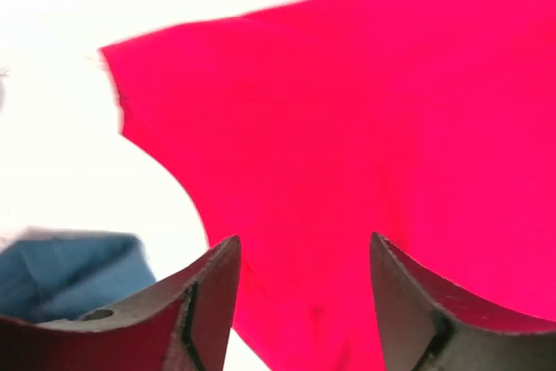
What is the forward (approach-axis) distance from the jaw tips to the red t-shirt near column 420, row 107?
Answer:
0.155 m
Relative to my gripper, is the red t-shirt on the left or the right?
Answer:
right
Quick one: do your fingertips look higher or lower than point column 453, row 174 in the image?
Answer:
lower
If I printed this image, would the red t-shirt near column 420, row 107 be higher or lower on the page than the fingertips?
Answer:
higher
